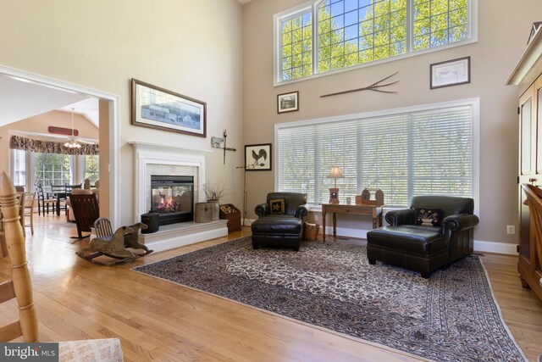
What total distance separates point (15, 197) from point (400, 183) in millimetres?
4888

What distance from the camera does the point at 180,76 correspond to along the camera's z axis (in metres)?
5.11

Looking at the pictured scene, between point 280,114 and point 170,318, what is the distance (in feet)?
15.2

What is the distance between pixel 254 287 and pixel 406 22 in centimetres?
494

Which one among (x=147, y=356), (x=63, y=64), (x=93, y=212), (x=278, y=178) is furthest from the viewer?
(x=278, y=178)

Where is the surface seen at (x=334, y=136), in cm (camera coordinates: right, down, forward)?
(122, -85, 536)

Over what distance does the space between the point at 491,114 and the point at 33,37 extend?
607cm

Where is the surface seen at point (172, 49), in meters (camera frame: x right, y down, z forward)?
(-1.75, -2.33, 4.92)

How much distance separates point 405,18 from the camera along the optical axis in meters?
4.77

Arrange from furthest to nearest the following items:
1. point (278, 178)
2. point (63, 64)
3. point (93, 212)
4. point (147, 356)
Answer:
point (278, 178) → point (93, 212) → point (63, 64) → point (147, 356)

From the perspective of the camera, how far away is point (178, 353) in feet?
5.69

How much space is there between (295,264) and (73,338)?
232 cm

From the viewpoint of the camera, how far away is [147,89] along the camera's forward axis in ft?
14.9

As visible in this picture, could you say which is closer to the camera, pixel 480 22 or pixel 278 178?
pixel 480 22

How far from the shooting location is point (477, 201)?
4105 mm

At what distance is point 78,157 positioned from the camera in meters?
10.0

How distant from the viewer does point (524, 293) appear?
258 cm

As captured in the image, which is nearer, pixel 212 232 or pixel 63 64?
pixel 63 64

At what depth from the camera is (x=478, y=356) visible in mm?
1677

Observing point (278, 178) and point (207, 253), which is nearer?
point (207, 253)

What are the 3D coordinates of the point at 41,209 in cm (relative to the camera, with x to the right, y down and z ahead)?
(-744, 93, 899)

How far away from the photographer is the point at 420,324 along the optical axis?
2.04m

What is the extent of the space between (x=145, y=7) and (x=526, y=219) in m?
5.80
